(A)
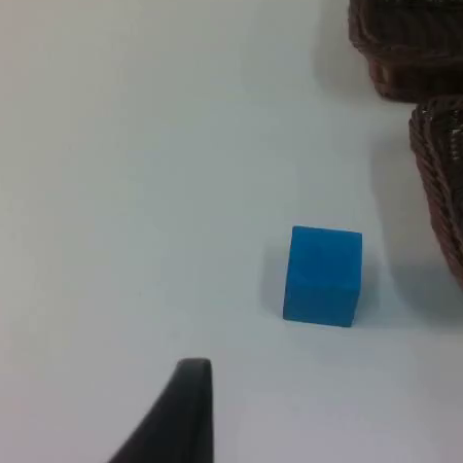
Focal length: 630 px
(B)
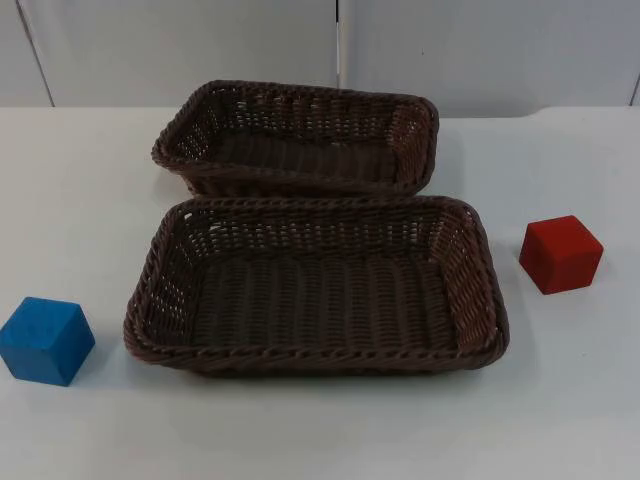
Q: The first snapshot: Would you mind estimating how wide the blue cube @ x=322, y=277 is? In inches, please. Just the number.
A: 1.9
